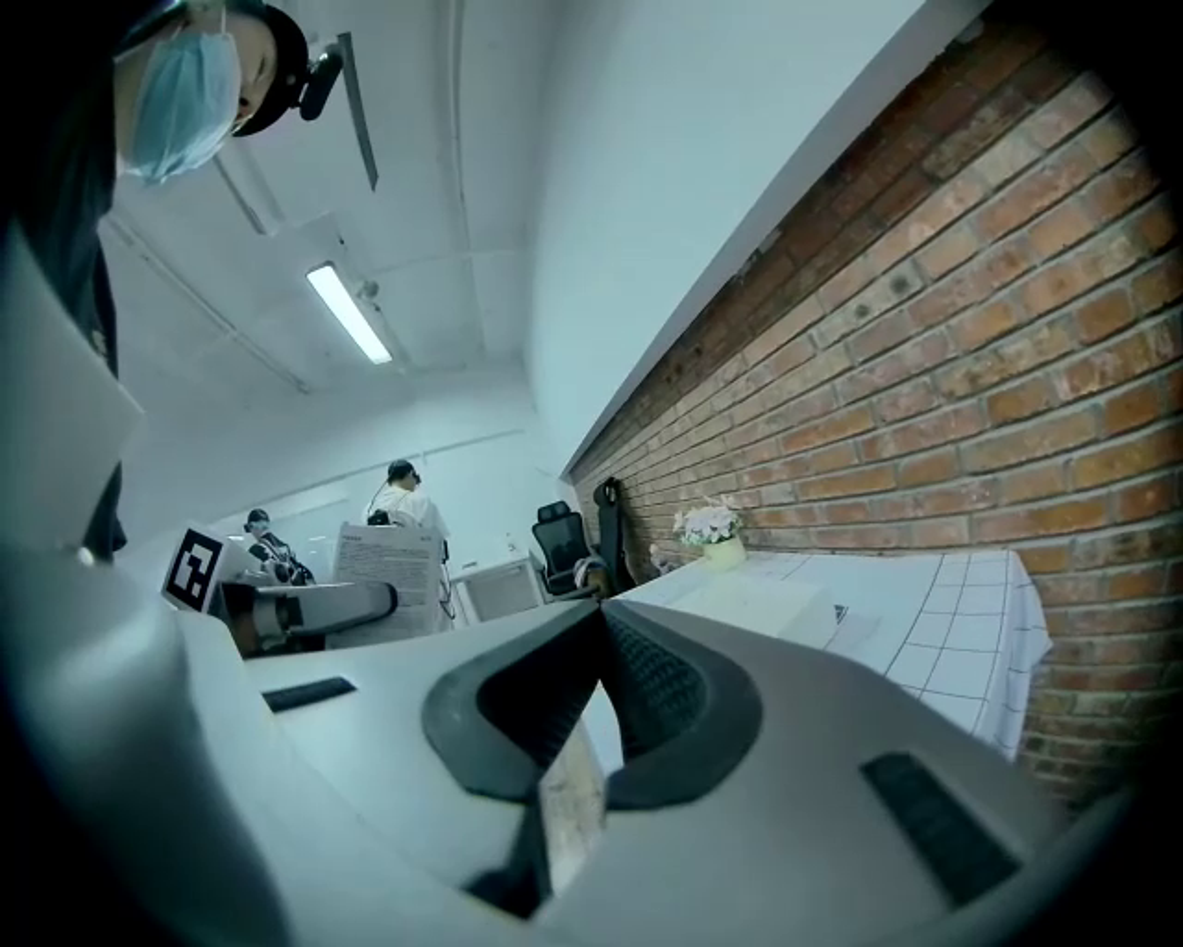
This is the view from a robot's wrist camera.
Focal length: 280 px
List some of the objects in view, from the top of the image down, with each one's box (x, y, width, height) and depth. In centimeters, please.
- black office chair: [593, 477, 43, 117]; 158.4 cm
- white flower bouquet: [675, 498, 66, 48]; 70.2 cm
- black office chair: [532, 501, 60, 96]; 287.5 cm
- light green flower pot: [702, 536, 45, 36]; 70.9 cm

